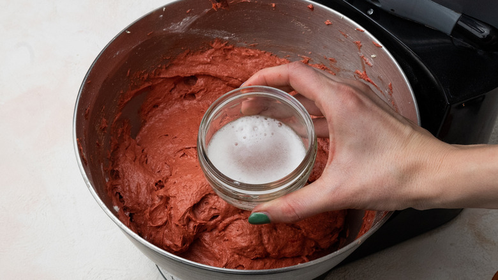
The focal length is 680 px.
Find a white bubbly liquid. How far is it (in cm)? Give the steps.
Location: (255, 149)
Endpoints: (208, 149), (305, 151)
Size in pixels = √((305 − 208)² + (151 − 149)²) = 97 px
Physical size ≈ 6.0 cm
Distance = focal length × physical size ÷ size in pixels = 680 × 6.0 ÷ 97 = 42.1 cm
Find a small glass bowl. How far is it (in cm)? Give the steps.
Location: (262, 107)
Endpoints: (242, 208), (269, 87)
Size in pixels = √((269 − 242)² + (208 − 87)²) = 124 px
Physical size ≈ 7.8 cm
Distance = focal length × physical size ÷ size in pixels = 680 × 7.8 ÷ 124 = 42.8 cm
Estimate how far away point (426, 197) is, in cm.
38.1
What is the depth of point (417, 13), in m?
0.460
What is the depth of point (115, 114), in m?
0.474
